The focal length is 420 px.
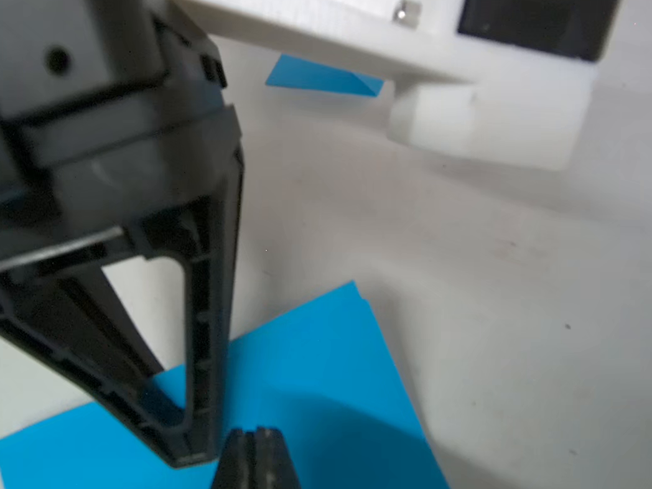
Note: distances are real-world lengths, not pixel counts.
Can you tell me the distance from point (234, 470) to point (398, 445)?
0.05 meters

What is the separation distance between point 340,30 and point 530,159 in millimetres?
47

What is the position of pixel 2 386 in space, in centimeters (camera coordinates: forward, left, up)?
(13.3, 11.4, -4.7)

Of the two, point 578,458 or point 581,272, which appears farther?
point 581,272

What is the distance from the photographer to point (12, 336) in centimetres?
7.9

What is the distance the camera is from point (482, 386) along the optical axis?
13.0 cm

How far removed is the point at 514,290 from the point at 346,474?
0.07m

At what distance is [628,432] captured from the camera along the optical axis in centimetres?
12.4

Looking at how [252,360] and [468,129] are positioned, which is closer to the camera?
[468,129]

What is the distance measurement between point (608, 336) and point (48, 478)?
16.6cm

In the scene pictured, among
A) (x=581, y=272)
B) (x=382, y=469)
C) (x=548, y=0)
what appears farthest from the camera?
(x=581, y=272)

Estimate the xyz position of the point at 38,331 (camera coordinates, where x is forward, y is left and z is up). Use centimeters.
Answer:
(8.0, 6.1, -1.7)

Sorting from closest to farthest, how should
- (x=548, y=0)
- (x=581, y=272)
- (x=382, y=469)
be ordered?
(x=548, y=0) < (x=382, y=469) < (x=581, y=272)

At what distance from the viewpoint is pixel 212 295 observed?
0.08 meters

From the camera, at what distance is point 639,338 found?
136mm

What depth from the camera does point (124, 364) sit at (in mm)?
99

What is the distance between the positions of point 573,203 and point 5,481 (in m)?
0.20

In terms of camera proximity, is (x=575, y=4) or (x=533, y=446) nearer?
(x=575, y=4)

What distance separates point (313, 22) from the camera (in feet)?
0.23

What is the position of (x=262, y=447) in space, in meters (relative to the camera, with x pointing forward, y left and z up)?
(0.083, 0.013, -0.036)

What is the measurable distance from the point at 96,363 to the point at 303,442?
0.06 meters

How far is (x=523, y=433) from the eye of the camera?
0.408ft

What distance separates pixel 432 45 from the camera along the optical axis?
0.08 m
